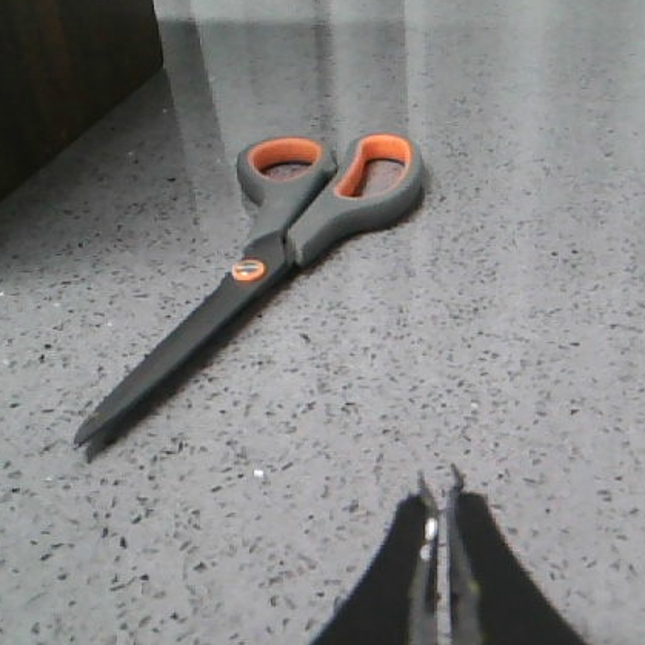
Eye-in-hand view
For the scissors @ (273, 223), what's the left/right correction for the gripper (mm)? My estimate is 62 mm to the left.
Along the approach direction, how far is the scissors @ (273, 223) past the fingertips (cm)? That'd be 17.8 cm.
